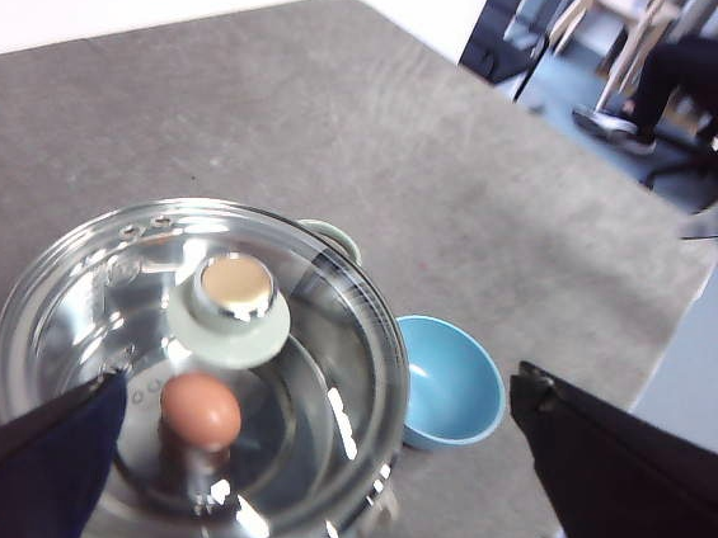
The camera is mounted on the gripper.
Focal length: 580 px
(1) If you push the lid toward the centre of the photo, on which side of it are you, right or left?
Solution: Left
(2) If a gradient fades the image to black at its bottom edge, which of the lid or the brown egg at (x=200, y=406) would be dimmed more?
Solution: The brown egg
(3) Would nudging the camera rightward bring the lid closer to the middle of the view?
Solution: No
